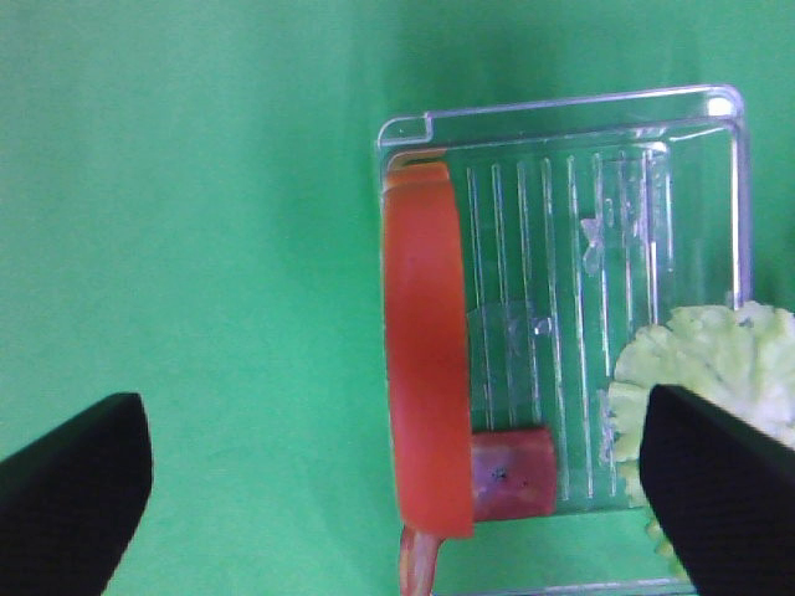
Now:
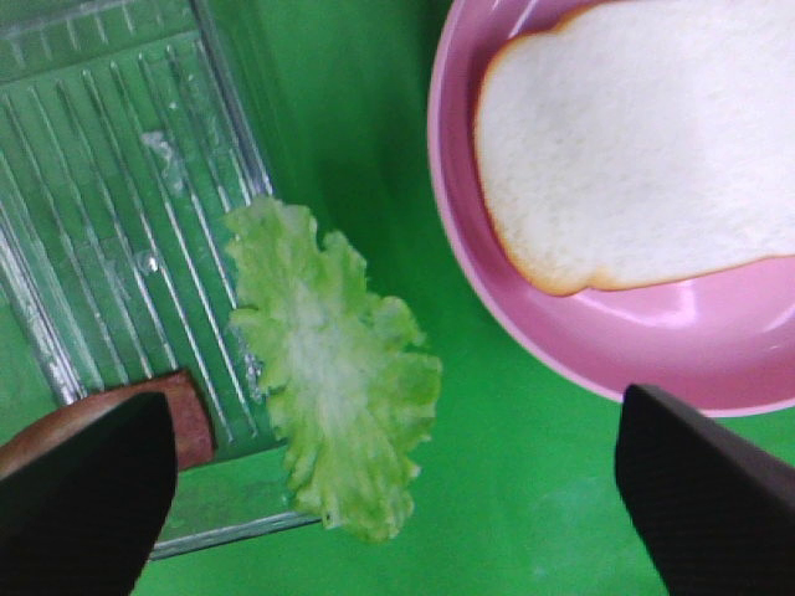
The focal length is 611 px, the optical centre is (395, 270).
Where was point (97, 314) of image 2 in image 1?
[487, 363]
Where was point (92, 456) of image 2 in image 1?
on the gripper
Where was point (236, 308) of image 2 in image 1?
[611, 381]
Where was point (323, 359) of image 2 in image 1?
hidden
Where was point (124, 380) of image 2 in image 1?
[491, 426]
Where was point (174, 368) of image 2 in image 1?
[537, 423]
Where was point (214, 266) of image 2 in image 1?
[600, 340]
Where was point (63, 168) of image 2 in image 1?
[499, 235]
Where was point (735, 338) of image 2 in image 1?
out of view
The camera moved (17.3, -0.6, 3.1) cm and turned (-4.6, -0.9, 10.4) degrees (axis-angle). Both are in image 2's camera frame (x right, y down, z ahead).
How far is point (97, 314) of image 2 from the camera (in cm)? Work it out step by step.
Match in image 1: (487, 363)
Lens distortion: small
With the camera's turn undone = (487, 363) rotated by (4.6, 0.9, -10.4) degrees = (507, 295)
Shift in x = 507 − 97 = 410 px
Pixels from centre = 507 − 395 = 112 px
Depth = (focal length × move right − pixels from centre × move ahead) ÷ shift = (611 × 17.3 − 112 × 3.1) ÷ 410 = (10570.3 − 347.2) ÷ 410 = 10223.1 ÷ 410 = 24.9 cm
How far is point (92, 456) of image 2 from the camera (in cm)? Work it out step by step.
Match in image 1: it moves with the camera, so can't triangulate
Depth by eye ≈ 9.1 cm
